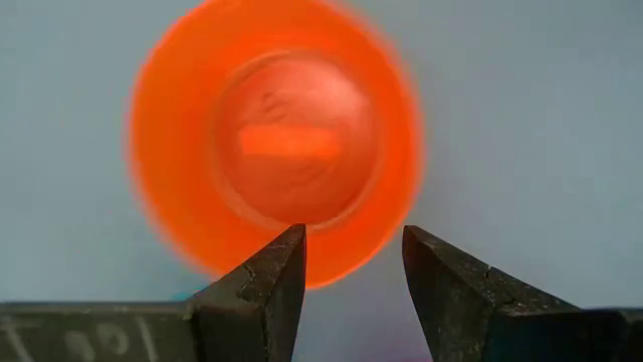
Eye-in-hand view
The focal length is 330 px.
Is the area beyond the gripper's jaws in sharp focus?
No, it looks blurry.
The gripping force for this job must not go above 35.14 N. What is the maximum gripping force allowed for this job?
35.14 N
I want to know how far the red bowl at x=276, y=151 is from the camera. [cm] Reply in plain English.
Roughly 15.9 centimetres from the viewpoint.
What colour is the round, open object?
Bright orange
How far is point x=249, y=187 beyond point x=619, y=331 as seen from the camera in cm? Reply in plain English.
12.8 centimetres more distance.
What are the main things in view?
A round bowl-like object and two gripper jaws
